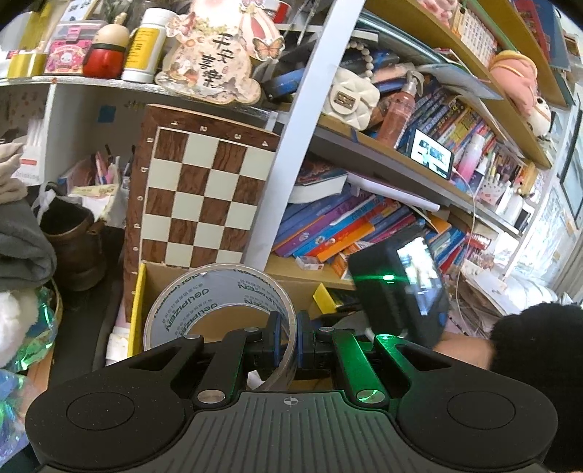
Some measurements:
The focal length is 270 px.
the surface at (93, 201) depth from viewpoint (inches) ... 15.3
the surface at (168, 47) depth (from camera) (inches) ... 11.4
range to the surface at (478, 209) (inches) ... 23.8
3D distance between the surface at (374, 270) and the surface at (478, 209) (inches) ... 25.9
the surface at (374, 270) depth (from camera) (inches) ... 5.9
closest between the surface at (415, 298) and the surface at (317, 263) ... surface at (415, 298)
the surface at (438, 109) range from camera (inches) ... 19.2
